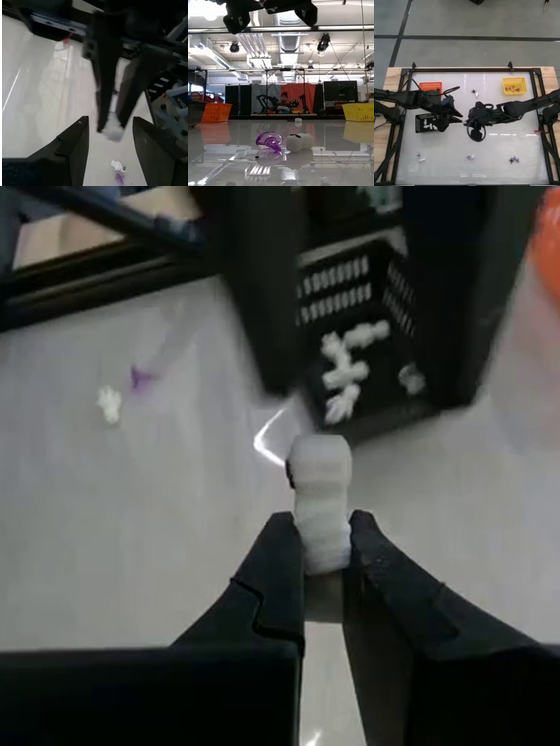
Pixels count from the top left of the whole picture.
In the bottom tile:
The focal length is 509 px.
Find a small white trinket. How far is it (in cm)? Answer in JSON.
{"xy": [319, 490], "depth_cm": 9.5}
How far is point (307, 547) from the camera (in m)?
0.094
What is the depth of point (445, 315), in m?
0.095
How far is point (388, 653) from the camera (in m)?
0.071
